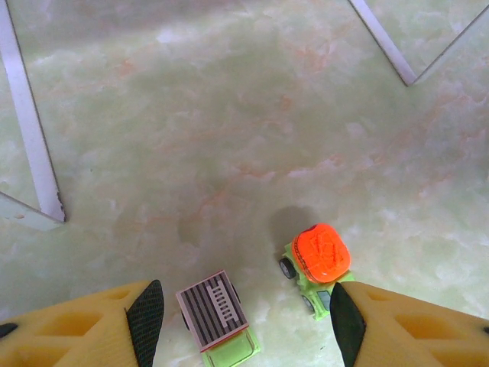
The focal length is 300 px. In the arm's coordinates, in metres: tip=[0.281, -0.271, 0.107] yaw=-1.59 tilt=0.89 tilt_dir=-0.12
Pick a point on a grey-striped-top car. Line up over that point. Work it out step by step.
Grey-striped-top car: pixel (216, 310)
Going straight down, the gripper lands at: (234, 285)
Offset right in the picture: about -0.009 m
Offset up in the picture: about -0.011 m
Picture right, in the arm's axes = (cos(yaw), sin(yaw)) = (cos(-1.59), sin(-1.59)) = (-0.019, -1.000)
Picture up, in the arm's axes = (-sin(yaw), cos(yaw)) = (1.000, -0.019)
Move = offset right * picture right + offset up * picture up = -0.009 * (-0.019, -1.000) + (-0.011) * (1.000, -0.019) = (-0.011, 0.009) m
Goal = tip + move = (0.281, -0.271) + (-0.011, 0.009) = (0.270, -0.262) m
Distance to move = sqrt((-0.011)^2 + 0.009^2) = 0.014 m
Lined up already (within 0.02 m)? 0.014 < 0.02, so yes
